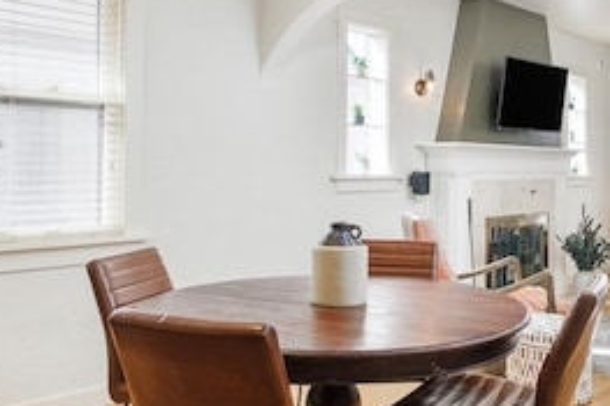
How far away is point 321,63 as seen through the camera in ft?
14.9

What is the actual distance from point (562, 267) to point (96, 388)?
4.21m

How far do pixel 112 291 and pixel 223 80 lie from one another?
1.90 m

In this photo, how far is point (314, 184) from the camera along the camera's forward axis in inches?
178

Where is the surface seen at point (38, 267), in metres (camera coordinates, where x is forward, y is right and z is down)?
(3.53, -1.20, 0.29)

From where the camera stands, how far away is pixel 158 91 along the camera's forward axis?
385 centimetres

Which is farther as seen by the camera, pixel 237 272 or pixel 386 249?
pixel 237 272

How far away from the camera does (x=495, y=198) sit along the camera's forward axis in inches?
215

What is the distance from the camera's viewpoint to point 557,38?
649 cm

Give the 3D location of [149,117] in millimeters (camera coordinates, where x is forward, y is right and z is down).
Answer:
(3818, -773, -450)

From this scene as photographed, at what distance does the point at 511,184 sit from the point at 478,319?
12.7ft

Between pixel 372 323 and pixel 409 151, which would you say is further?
pixel 409 151

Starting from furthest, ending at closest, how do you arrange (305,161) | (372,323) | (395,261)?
1. (305,161)
2. (395,261)
3. (372,323)

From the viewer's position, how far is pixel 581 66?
22.3 feet

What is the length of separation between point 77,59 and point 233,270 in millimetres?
1390

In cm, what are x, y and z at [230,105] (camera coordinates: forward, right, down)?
(413, -40, -56)

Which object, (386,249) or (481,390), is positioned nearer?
(481,390)

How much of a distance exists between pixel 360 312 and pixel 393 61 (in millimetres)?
3181

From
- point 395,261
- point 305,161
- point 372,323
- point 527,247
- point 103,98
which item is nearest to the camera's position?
point 372,323

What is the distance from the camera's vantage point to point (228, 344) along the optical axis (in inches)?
57.7

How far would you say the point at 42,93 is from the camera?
138 inches

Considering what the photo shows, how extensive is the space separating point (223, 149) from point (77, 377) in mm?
1361

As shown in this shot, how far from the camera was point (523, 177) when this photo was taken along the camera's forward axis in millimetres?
5763
